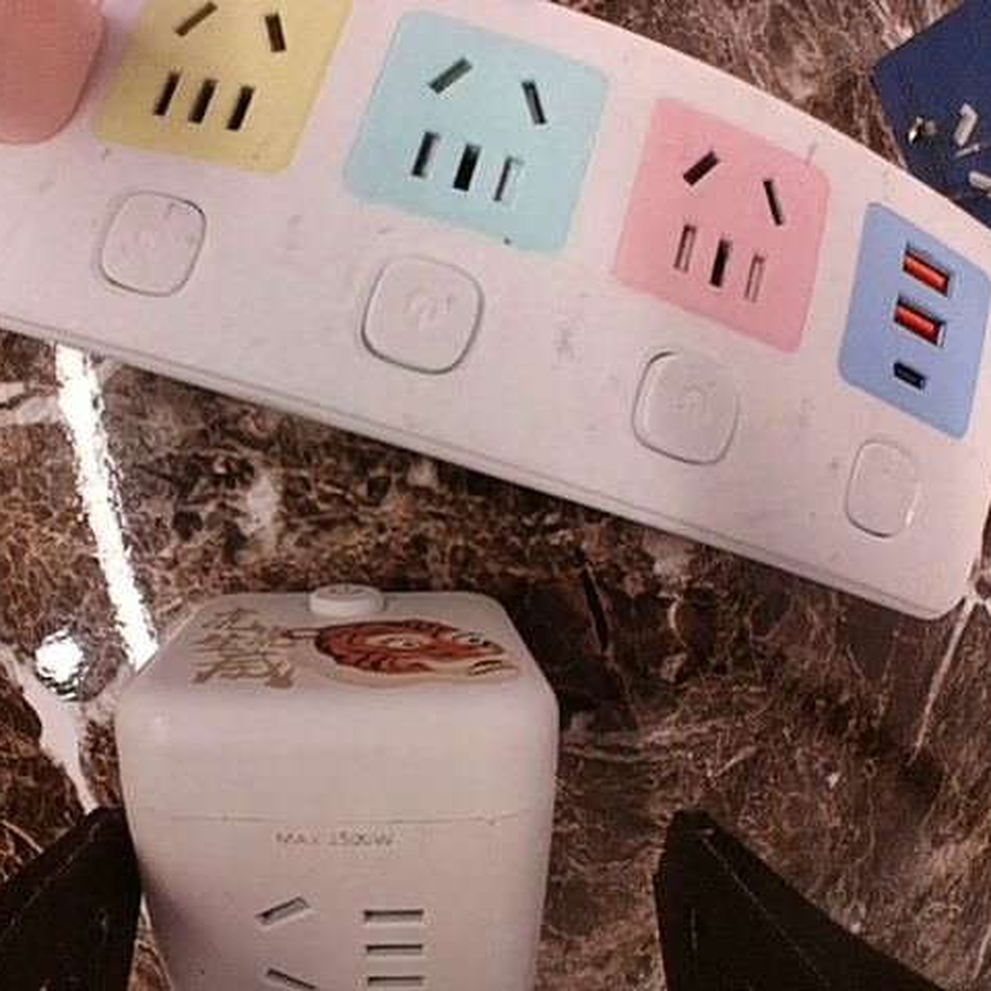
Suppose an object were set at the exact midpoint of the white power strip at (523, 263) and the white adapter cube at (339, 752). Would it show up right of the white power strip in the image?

No.

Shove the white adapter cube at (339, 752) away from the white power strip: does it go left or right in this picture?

Left.

